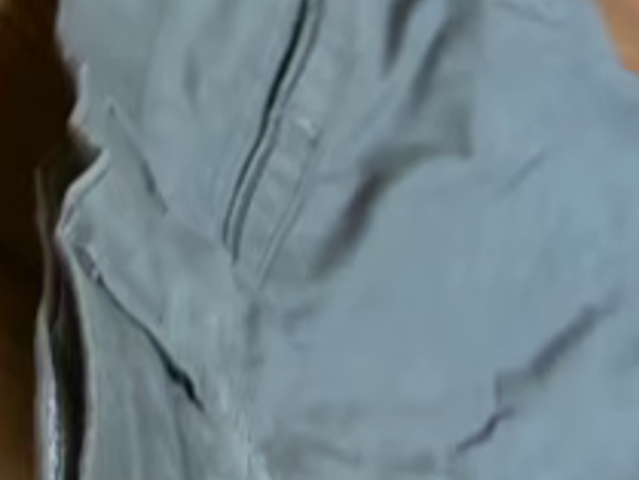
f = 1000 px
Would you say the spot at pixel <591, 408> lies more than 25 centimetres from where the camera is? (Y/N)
Y
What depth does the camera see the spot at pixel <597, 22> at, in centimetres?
Roughly 47 centimetres from the viewpoint.
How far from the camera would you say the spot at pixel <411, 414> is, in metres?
Close to 0.37 metres.
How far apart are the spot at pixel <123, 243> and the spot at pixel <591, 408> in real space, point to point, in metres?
Best guess: 0.22 metres.
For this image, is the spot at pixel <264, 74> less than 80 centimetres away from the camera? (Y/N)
Y
